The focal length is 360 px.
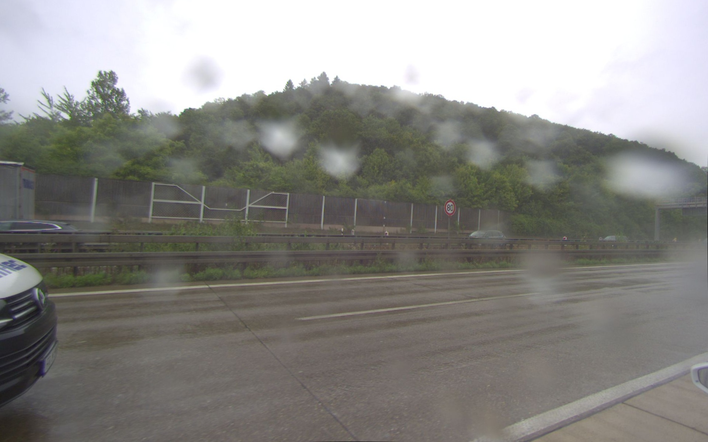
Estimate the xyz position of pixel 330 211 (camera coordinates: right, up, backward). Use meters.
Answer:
(-2.86, 1.24, -39.39)

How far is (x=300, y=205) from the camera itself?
37.6 meters

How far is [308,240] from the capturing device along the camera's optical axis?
11720 mm

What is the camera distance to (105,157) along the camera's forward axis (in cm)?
3065

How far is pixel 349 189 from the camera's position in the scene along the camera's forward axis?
40.6 metres

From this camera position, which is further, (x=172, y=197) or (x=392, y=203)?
(x=392, y=203)

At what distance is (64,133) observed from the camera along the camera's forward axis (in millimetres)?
30533

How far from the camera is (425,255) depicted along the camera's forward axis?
13.6 meters

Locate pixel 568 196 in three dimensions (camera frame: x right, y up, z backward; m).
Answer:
(39.21, 4.90, -67.19)

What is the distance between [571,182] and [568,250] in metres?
56.7

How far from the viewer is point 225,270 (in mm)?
9866

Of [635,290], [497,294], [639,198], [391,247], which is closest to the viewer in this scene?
[497,294]

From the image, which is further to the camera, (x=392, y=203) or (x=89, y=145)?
(x=392, y=203)

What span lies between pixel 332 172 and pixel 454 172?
2910cm

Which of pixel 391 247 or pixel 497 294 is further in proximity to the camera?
pixel 391 247

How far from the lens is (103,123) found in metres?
32.6

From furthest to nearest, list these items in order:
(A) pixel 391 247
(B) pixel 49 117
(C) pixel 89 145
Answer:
1. (B) pixel 49 117
2. (C) pixel 89 145
3. (A) pixel 391 247

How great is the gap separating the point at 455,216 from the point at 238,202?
2340 centimetres

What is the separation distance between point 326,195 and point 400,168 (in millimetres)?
18356

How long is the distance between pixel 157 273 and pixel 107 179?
2599 cm

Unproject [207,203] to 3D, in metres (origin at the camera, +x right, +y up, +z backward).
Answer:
(-13.68, 1.76, -33.26)

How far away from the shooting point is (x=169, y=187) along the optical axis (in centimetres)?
3174

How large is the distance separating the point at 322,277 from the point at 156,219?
26.5 meters
